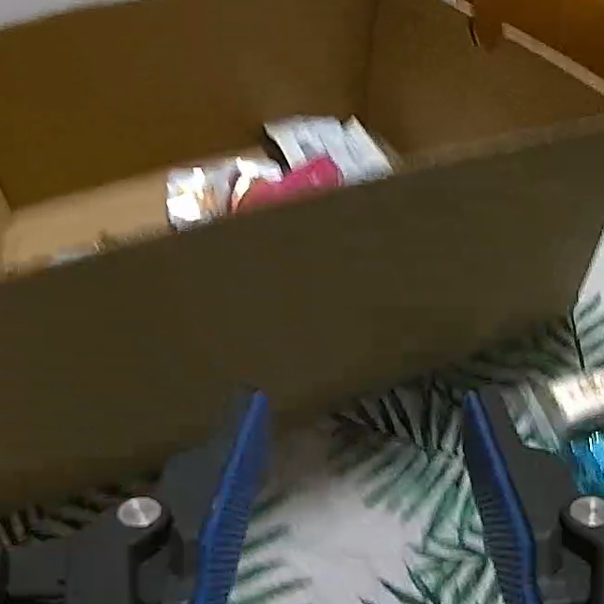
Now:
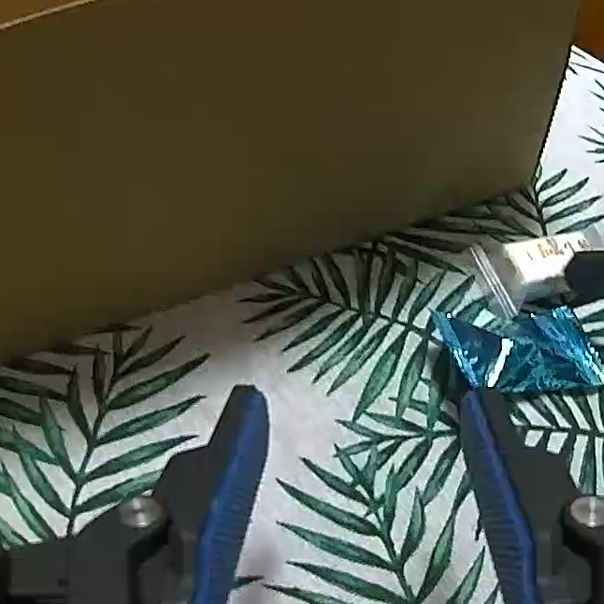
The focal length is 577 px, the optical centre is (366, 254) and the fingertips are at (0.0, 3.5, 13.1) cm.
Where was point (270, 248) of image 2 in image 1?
[336, 380]
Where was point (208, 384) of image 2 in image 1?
[292, 514]
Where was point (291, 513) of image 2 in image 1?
out of view
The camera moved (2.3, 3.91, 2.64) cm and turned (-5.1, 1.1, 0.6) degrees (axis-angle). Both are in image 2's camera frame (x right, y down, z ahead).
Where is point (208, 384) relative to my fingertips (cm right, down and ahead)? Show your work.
Match in image 1: (292, 514)
Lens distortion: large, but it mostly cancels out here
With the camera's turn undone = (292, 514) rotated by (5.1, -1.1, -0.6) degrees = (286, 456)
Disparity in x = 286 − 208 = 78 px
Pixels from centre = 286 − 366 = -80 px
Depth = (focal length × move right − pixels from centre × move ahead) ÷ disparity = (577 × 2.3 − (-80) × 2.64) ÷ 78 = (1327.1 − (-211.2)) ÷ 78 = 1538.3 ÷ 78 = 19.7 cm
Right of the camera ≈ -5.6 cm
Down from the camera ≈ 4.6 cm
Offset = (right, down, depth) − fingertips = (-5.6, 4.6, 19.7) − (0.0, 3.5, 13.1) = (-5.6, 1.1, 6.6) cm
Is that point where the fingertips would close? no
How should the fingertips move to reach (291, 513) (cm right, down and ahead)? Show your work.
Match in image 1: out of view, so can't triangulate
Estimated depth ≈ 16.2 cm
Right of the camera ≈ -2.3 cm
Down from the camera ≈ 7.9 cm
Offset = (right, down, depth) − fingertips = (-2.3, 7.9, 16.2) − (0.0, 3.5, 13.1) = (-2.3, 4.4, 3.1) cm
Is that point where the fingertips would close? no
